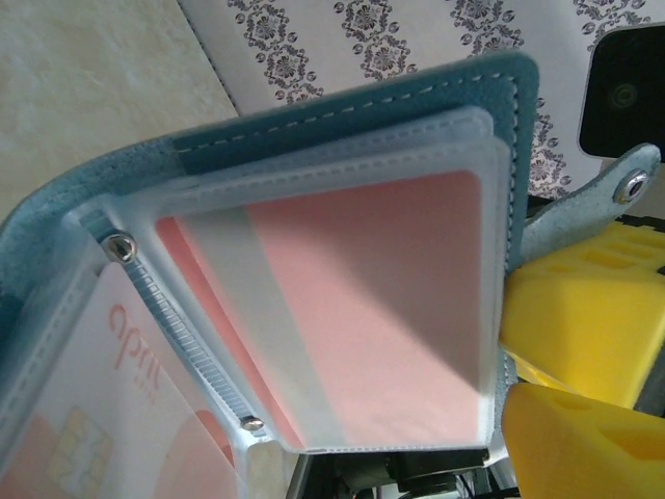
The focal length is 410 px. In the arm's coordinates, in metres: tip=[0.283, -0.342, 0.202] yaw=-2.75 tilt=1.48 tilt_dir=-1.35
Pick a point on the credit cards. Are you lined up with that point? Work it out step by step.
Credit cards: at (343, 344)
Spot straight below the gripper: (211, 439)
Offset right in the picture ≈ -0.008 m, after correcting for the viewing angle (in raw pixels, the point is right of the landing spot)
Offset up in the picture ≈ 0.008 m
Picture right, in the arm's axes = (cos(yaw), sin(yaw)) = (cos(-2.75), sin(-2.75)) = (-0.924, -0.382)
Picture up, in the arm's axes = (-sin(yaw), cos(yaw)) = (0.382, -0.924)
Move = offset right × picture right + offset up × picture up = -0.008 × (-0.924, -0.382) + 0.008 × (0.382, -0.924) = (0.010, -0.004) m
Goal = tip + move = (0.283, -0.342) + (0.010, -0.004) = (0.293, -0.346) m
Distance to move = √(0.010² + (-0.004)²) = 0.011 m
Lined up (within 0.02 m)? 0.011 < 0.02, so yes
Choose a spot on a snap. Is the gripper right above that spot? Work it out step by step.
Snap: at (631, 187)
Spot straight below the gripper: (211, 439)
Offset right in the picture ≈ 0.008 m
Offset up in the picture ≈ 0.038 m
Picture right, in the arm's axes = (cos(yaw), sin(yaw)) = (cos(-2.75), sin(-2.75)) = (-0.924, -0.382)
Picture up, in the arm's axes = (-sin(yaw), cos(yaw)) = (0.382, -0.924)
Move = offset right × picture right + offset up × picture up = 0.008 × (-0.924, -0.382) + 0.038 × (0.382, -0.924) = (0.007, -0.038) m
Goal = tip + move = (0.283, -0.342) + (0.007, -0.038) = (0.290, -0.380) m
Distance to move = √(0.007² + (-0.038)²) = 0.039 m
Lined up (within 0.02 m)? 0.039 ≥ 0.02, so no
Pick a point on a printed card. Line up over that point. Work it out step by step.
Printed card: at (115, 417)
Spot straight below the gripper: (211, 439)
Offset right in the picture ≈ -0.030 m
Offset up in the picture ≈ -0.012 m, after correcting for the viewing angle (in raw pixels, the point is above the landing spot)
Picture right, in the arm's axes = (cos(yaw), sin(yaw)) = (cos(-2.75), sin(-2.75)) = (-0.924, -0.382)
Picture up, in the arm's axes = (-sin(yaw), cos(yaw)) = (0.382, -0.924)
Move = offset right × picture right + offset up × picture up = -0.030 × (-0.924, -0.382) + (-0.012) × (0.382, -0.924) = (0.023, 0.023) m
Goal = tip + move = (0.283, -0.342) + (0.023, 0.023) = (0.306, -0.319) m
Distance to move = √(0.023² + 0.023²) = 0.033 m
Lined up already (within 0.02 m)? 0.033 ≥ 0.02, so no
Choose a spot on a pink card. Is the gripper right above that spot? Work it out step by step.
Pink card: at (405, 301)
Spot straight below the gripper: (211, 439)
Offset right in the picture ≈ -0.013 m, after correcting for the viewing angle (in raw pixels, the point is right of the landing spot)
Offset up in the picture ≈ 0.007 m
Picture right, in the arm's axes = (cos(yaw), sin(yaw)) = (cos(-2.75), sin(-2.75)) = (-0.924, -0.382)
Picture up, in the arm's axes = (-sin(yaw), cos(yaw)) = (0.382, -0.924)
Move = offset right × picture right + offset up × picture up = -0.013 × (-0.924, -0.382) + 0.007 × (0.382, -0.924) = (0.015, -0.002) m
Goal = tip + move = (0.283, -0.342) + (0.015, -0.002) = (0.298, -0.344) m
Distance to move = √(0.015² + (-0.002)²) = 0.015 m
Lined up (within 0.02 m)? 0.015 < 0.02, so yes
